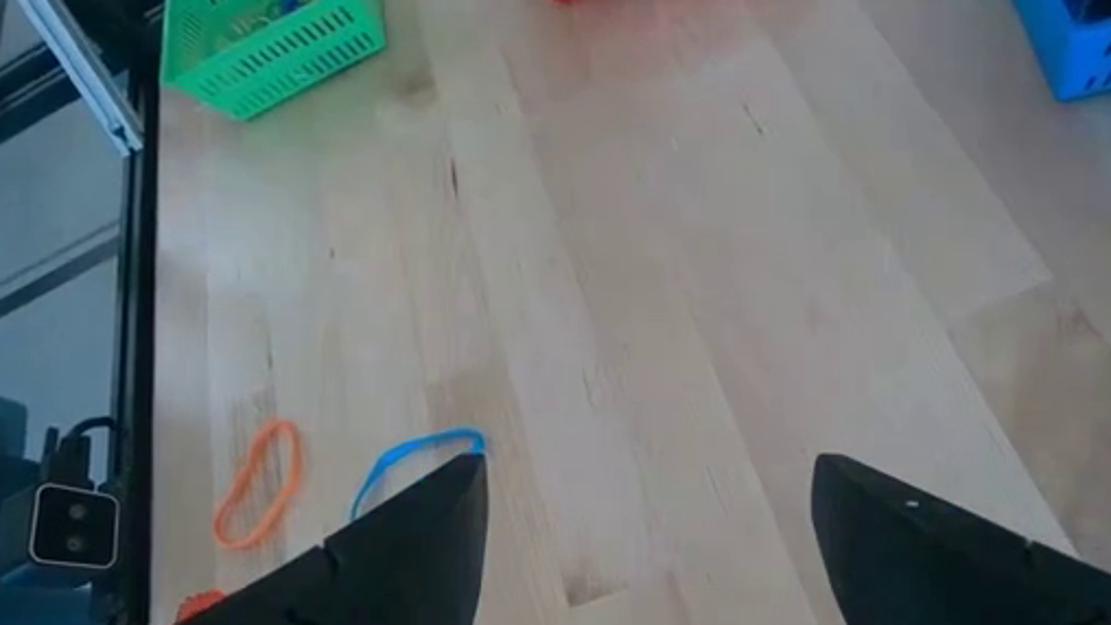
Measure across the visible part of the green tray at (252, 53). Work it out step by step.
True size ≈ 15.3 cm
Opposite edges: (165, 48), (383, 48)
Apparent size = 383 - 165 = 218 px
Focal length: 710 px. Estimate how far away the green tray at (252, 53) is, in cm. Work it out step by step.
Depth = focal length · true size / apparent size = 710 · 15.3 / 218 = 49.8 cm
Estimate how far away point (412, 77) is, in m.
0.467
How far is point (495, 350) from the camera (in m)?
0.364
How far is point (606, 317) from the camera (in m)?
0.349
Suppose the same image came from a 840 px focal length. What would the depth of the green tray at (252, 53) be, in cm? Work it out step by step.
Depth = focal length · true size / apparent size = 840 · 15.3 / 218 = 59.0 cm
